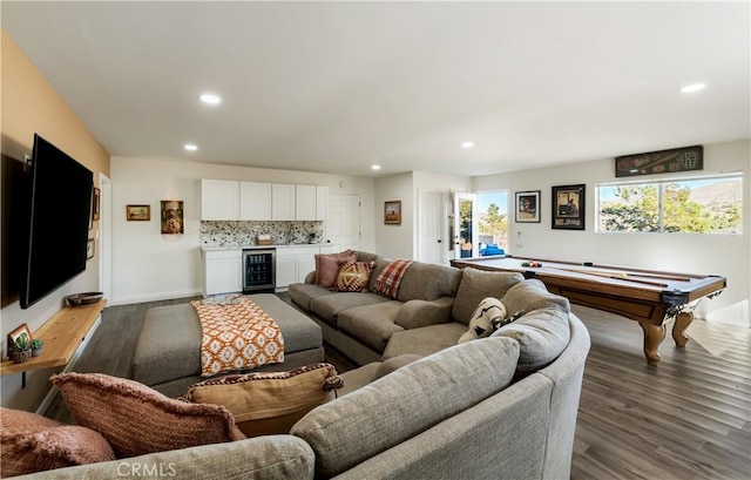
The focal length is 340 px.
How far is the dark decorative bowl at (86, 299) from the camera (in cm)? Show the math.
Opposite edges: (64, 301), (103, 296)
Actual size ≈ 34.8 cm
Size in pixels = √((103 − 64)² + (301 − 296)²) = 39 px
Depth = focal length × actual size / size in pixels = 340 × 34.8 / 39 = 303.4 cm
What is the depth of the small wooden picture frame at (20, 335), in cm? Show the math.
Opposite edges: (24, 323), (24, 349)
Actual size ≈ 14.2 cm
Size in pixels = 349 − 323 = 26 px
Depth = focal length × actual size / size in pixels = 340 × 14.2 / 26 = 185.7 cm
